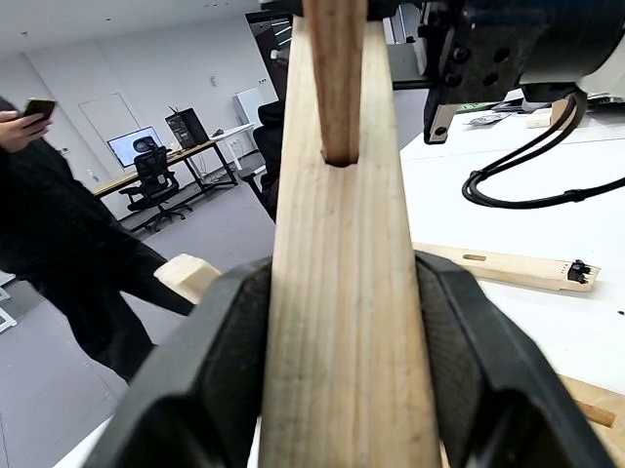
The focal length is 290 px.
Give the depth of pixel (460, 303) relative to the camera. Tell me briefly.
It's 0.061 meters away.
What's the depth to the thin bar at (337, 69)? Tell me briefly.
0.069 meters or so.
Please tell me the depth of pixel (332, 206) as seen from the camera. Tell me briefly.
About 0.091 meters from the camera.
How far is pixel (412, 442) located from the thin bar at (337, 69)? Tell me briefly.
I'd say 0.086 meters.
